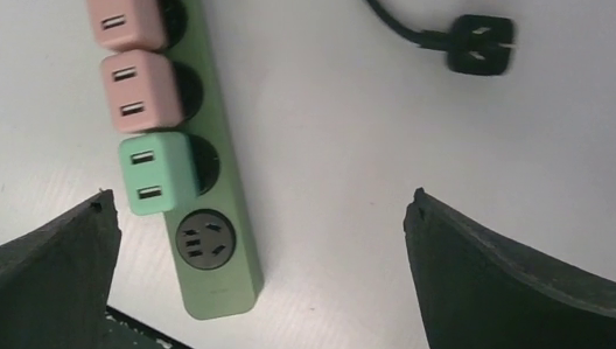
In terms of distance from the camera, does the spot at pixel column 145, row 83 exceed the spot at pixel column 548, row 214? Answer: nope
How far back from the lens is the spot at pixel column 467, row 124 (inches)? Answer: 12.5 in
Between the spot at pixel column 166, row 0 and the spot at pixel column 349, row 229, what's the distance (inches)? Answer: 7.1 in
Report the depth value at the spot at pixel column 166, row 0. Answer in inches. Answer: 11.2 in
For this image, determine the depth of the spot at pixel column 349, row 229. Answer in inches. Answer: 12.8 in
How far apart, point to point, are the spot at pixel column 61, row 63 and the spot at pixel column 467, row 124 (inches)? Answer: 10.5 in
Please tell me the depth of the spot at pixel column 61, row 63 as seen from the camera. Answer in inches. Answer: 12.6 in
